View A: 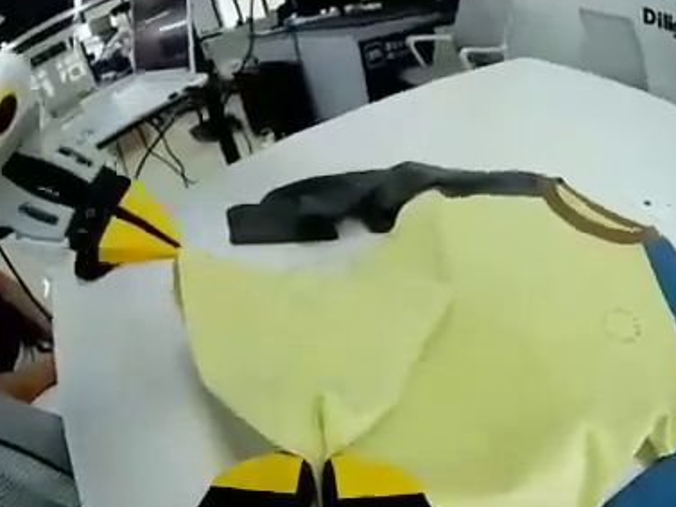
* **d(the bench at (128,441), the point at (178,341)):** 3.8 inches
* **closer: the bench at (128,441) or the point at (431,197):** The bench at (128,441)
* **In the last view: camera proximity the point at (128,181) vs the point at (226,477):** The point at (226,477)
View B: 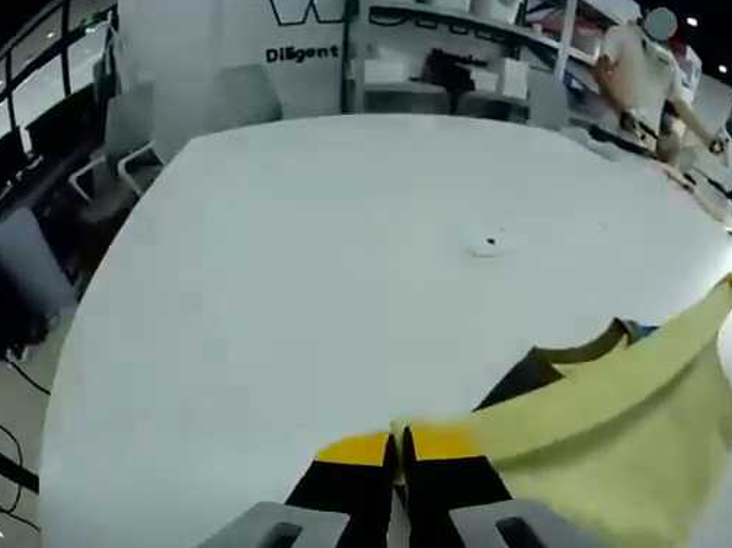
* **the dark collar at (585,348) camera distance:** 8.1 inches
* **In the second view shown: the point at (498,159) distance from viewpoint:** 20.9 inches
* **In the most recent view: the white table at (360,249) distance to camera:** 11.9 inches
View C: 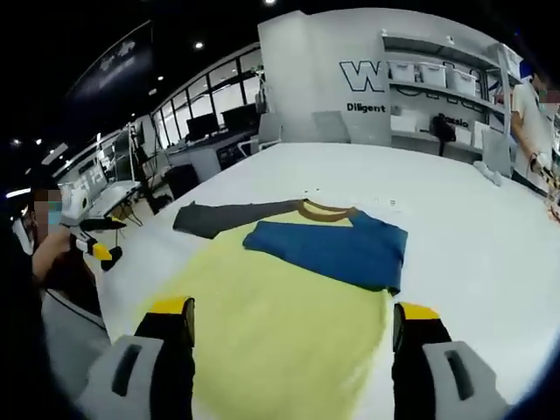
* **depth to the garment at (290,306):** 9.0 inches
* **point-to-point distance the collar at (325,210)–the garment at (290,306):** 9.2 inches
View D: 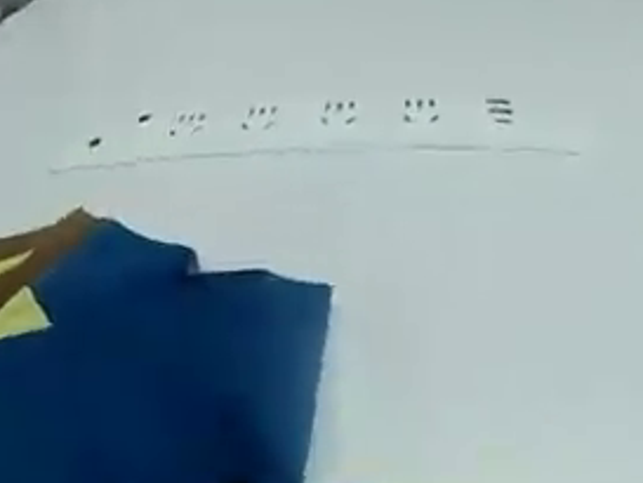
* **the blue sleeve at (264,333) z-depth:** 6.1 inches
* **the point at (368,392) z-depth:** 5.7 inches
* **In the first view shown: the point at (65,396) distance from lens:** 10.0 inches
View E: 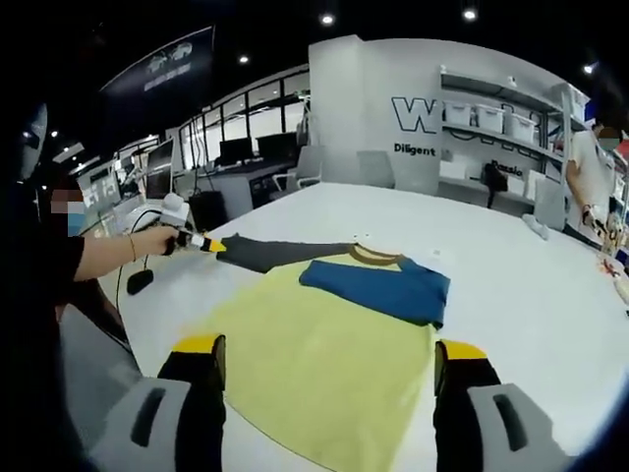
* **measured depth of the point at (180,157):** 193.5 inches
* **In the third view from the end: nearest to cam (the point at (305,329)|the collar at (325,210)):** The point at (305,329)
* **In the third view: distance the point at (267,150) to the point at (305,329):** 38.8 inches
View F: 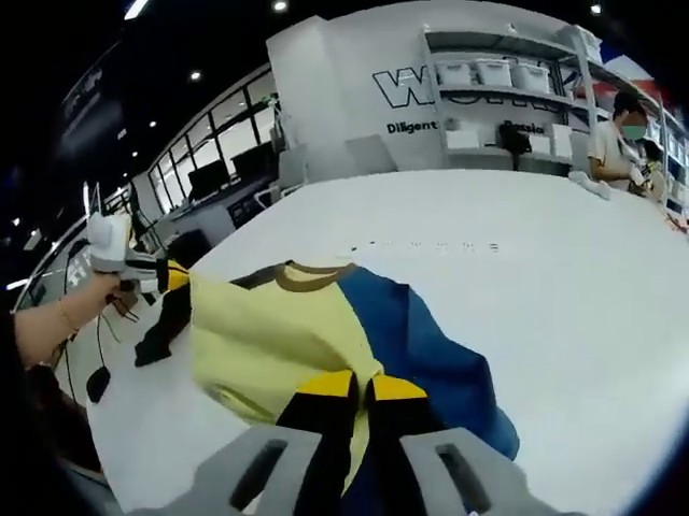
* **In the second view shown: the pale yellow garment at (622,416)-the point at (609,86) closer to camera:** The pale yellow garment at (622,416)
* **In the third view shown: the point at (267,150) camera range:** 39.8 inches
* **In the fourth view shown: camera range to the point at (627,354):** 5.4 inches
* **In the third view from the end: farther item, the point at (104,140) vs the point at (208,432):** The point at (104,140)
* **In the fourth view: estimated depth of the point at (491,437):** 5.0 inches
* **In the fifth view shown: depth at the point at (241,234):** 24.6 inches
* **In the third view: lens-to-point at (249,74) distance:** 106.1 inches
